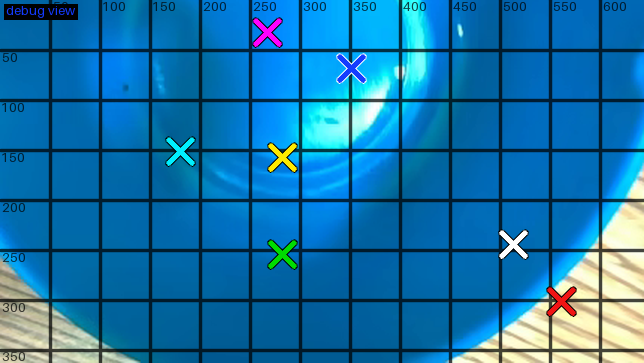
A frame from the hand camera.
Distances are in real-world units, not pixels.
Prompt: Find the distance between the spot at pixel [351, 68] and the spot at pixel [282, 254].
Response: Roughly 43 mm.

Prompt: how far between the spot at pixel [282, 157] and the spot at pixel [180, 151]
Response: Roughly 22 mm.

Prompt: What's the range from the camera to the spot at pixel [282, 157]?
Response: 108 mm or so.

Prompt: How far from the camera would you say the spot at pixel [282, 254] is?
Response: That's 96 mm.

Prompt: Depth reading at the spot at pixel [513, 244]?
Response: It's about 76 mm away.

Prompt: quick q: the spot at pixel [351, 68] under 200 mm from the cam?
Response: yes

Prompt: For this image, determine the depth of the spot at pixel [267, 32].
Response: Estimated at 104 mm.

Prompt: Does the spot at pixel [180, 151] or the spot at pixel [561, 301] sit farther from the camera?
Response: The spot at pixel [561, 301], by depth.

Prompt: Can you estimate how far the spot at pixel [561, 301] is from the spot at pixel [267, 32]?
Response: 103 mm

